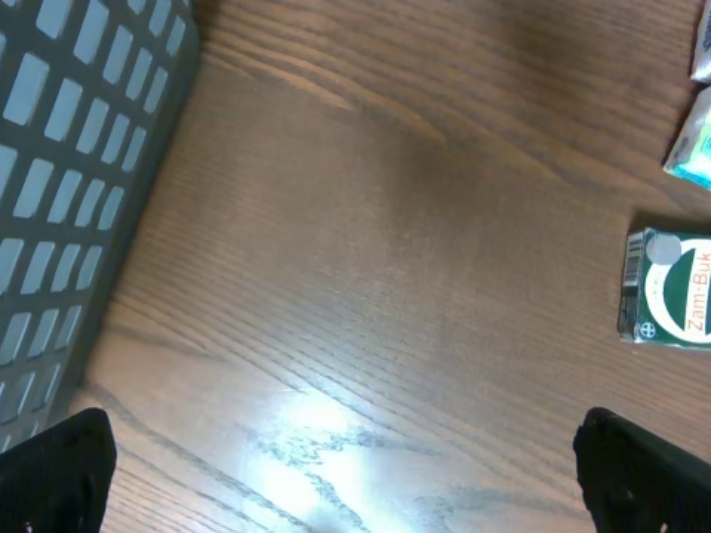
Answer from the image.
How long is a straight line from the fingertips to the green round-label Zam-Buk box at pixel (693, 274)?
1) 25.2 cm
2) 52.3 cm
1) 25.2 cm
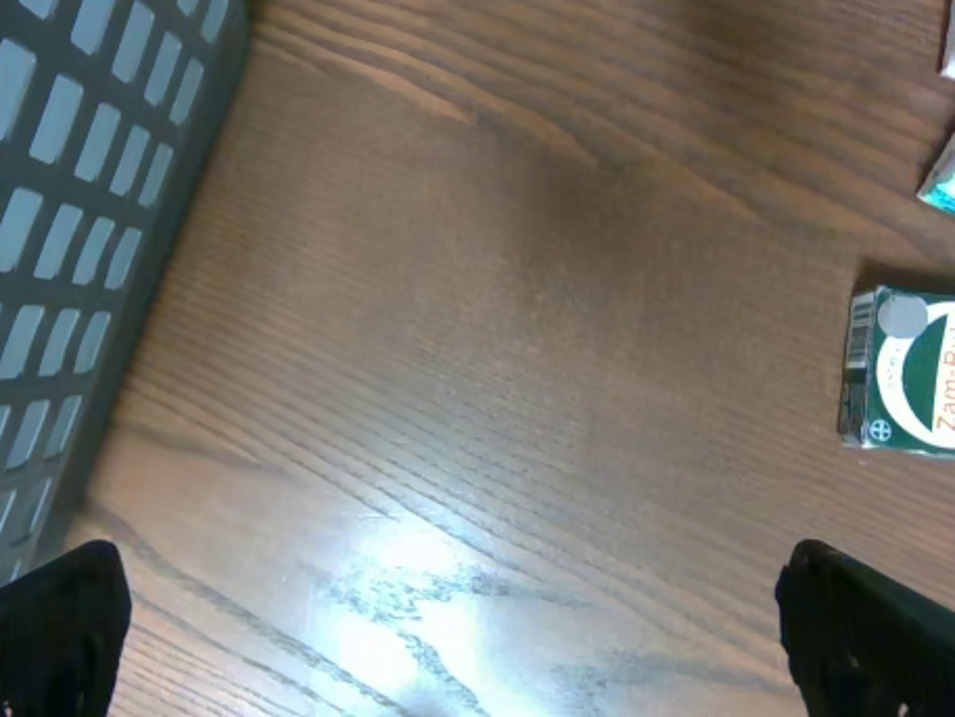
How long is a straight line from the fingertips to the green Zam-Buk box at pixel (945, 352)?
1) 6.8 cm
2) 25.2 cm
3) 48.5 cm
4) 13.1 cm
2) 25.2 cm
